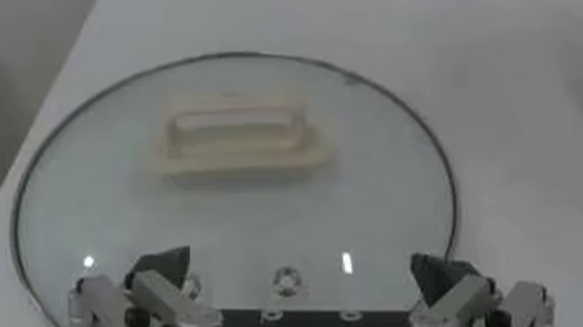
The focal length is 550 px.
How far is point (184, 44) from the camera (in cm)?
48.0
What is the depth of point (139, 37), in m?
0.49
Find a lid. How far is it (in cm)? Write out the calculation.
Pixel: (305, 227)
Endpoints: (18, 199), (450, 173)
Span in the image = sqrt((450 - 18)^2 + (199 - 173)^2) = 433 px
Physical span: about 27.8 cm
Distance from the camera = focal length * physical span / span in the image = 550 * 27.8 / 433 = 35.3 cm
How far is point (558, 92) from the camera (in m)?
0.43
